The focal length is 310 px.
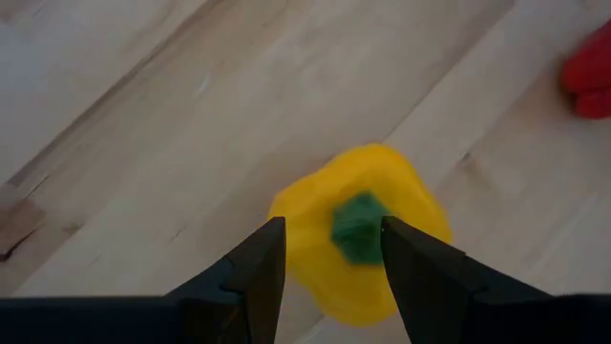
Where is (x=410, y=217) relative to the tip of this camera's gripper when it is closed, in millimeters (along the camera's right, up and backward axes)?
(33, 2, -18)

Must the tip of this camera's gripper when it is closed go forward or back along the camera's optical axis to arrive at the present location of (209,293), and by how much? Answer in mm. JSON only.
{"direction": "back", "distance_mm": 55}

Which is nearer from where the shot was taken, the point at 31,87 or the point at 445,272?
the point at 445,272

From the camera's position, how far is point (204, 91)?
0.606 ft

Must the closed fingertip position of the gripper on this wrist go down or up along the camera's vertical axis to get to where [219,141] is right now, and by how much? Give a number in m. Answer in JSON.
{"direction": "up", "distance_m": 0.039}

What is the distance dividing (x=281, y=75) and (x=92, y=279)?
0.165 meters

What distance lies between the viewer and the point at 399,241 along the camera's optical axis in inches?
3.43

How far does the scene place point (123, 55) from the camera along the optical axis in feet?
0.585

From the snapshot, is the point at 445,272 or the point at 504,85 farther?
the point at 504,85

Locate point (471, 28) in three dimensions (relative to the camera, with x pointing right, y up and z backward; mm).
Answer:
(110, 98, -206)

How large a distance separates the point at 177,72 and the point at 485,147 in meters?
0.205

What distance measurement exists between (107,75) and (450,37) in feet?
0.705

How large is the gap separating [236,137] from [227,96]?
2.5cm

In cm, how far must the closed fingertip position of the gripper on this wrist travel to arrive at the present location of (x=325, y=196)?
1.6

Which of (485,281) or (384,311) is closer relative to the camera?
(485,281)

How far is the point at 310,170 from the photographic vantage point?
194 mm

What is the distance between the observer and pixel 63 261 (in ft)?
0.580

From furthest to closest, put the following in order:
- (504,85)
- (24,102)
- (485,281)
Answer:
1. (504,85)
2. (24,102)
3. (485,281)

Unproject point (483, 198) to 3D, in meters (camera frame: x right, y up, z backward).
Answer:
(0.120, -0.016, -0.210)

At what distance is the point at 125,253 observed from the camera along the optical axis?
0.594 ft

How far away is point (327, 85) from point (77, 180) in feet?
0.518

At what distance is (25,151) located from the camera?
0.567 feet

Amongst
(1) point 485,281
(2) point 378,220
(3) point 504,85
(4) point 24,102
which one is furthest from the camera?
(3) point 504,85

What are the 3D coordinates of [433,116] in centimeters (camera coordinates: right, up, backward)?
(8.3, 3.9, -20.4)

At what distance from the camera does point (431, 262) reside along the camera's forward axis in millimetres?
71

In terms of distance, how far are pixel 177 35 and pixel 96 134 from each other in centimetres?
7.4

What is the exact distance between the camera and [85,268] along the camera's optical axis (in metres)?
0.178
